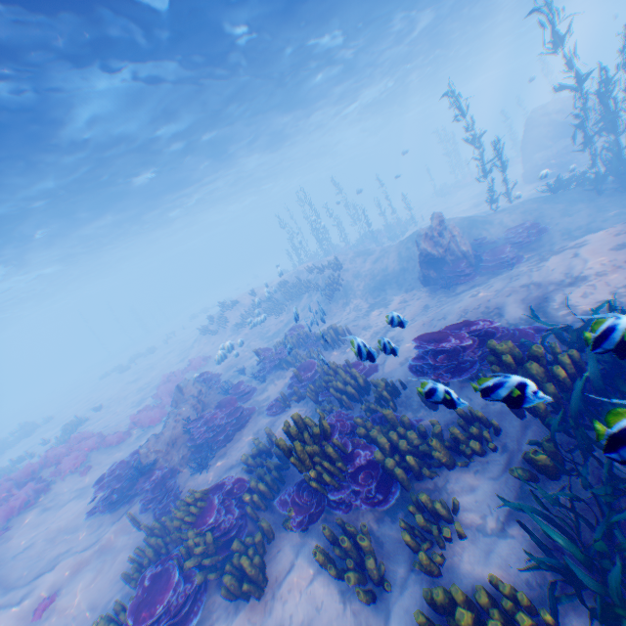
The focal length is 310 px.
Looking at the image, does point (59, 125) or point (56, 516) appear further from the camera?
point (59, 125)

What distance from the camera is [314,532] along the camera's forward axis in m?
5.91

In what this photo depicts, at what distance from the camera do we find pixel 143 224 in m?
34.7

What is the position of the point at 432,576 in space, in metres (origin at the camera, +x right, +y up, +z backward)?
(1.64, -3.62, -4.29)

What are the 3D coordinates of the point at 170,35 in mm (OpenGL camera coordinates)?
(-4895, 9538, -10766)

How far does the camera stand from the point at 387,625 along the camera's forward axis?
418 centimetres

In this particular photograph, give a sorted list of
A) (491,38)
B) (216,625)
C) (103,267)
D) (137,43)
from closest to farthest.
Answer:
(216,625), (137,43), (491,38), (103,267)

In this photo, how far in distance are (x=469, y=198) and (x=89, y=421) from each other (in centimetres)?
3583

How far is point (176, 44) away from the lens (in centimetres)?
1130

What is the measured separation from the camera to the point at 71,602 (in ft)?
23.9

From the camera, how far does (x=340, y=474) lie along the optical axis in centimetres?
548

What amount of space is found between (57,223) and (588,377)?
2883 centimetres

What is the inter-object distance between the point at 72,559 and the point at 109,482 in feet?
6.44

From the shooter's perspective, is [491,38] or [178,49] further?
[491,38]

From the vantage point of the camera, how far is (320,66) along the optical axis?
18.9 m

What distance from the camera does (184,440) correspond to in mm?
10812

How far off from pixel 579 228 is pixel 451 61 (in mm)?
32803

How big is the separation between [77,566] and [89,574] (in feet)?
2.21

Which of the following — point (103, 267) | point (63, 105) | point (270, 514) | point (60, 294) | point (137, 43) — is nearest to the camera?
point (270, 514)

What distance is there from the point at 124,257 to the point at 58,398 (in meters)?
22.4

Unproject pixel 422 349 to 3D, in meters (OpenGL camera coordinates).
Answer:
(2.21, -0.74, -6.34)

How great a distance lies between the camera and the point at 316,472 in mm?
5445

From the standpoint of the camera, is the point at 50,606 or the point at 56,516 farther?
the point at 56,516
